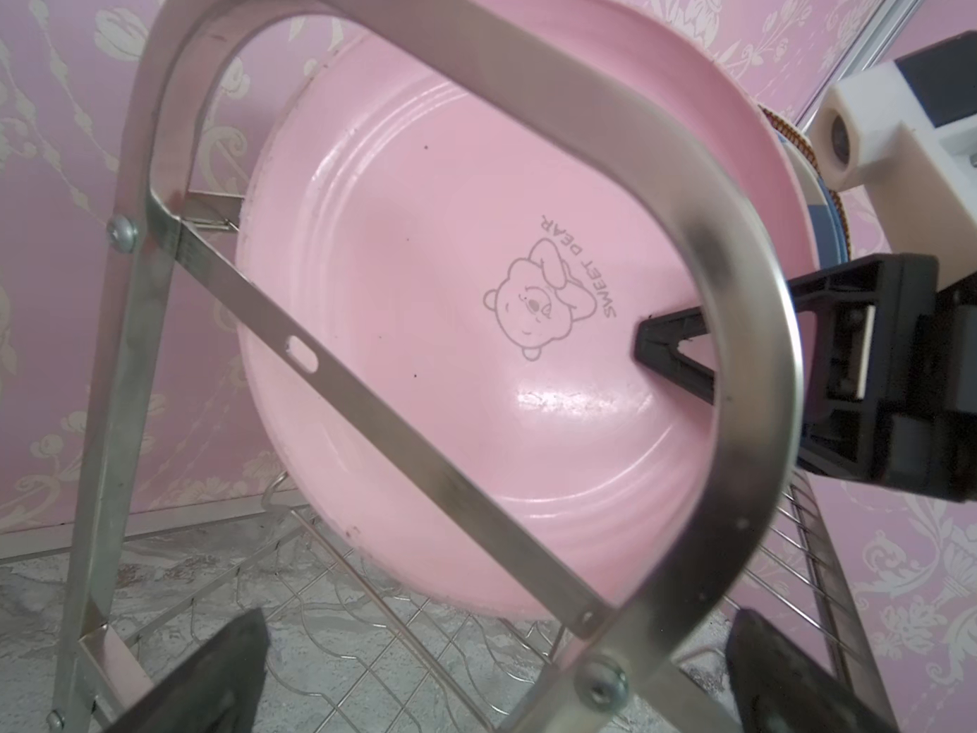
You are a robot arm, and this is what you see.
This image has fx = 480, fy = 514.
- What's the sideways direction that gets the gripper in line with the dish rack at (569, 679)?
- right
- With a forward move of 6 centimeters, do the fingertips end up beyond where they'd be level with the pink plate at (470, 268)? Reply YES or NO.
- NO
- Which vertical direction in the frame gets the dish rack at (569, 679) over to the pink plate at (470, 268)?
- up
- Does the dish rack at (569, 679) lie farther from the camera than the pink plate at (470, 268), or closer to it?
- closer
